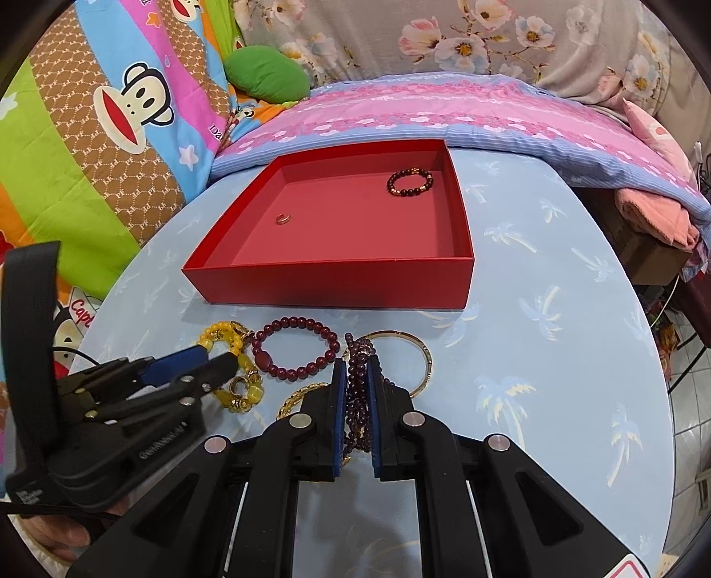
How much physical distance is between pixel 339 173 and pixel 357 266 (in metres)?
0.247

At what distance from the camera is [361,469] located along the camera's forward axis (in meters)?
0.136

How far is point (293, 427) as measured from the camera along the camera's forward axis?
0.232 feet

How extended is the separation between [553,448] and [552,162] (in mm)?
442

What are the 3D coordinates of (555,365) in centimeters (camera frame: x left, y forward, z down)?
(-13.5, 14.7, 4.5)

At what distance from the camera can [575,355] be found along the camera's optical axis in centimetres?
14.7

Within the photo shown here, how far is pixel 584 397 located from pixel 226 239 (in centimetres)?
34.9

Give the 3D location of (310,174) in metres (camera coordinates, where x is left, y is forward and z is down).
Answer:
(0.068, 0.370, -0.182)

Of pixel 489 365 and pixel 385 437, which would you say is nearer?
pixel 385 437

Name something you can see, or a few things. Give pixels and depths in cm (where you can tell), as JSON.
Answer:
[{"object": "red tray", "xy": [338, 285], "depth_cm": 19.2}, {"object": "dark purple bead strand", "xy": [358, 391]}, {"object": "dark red bead bracelet", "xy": [296, 351]}, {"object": "thin gold bangle", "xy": [422, 360]}, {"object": "small gold ring", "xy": [282, 218]}, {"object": "pink striped quilt", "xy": [445, 111], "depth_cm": 45.6}]

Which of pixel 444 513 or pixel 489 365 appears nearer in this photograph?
pixel 444 513

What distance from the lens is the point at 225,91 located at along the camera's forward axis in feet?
1.784

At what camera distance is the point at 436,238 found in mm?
245

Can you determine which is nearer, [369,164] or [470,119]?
[369,164]

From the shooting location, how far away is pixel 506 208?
0.850 ft

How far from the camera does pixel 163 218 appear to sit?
398 millimetres

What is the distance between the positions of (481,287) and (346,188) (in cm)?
22.2

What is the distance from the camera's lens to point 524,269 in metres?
0.204
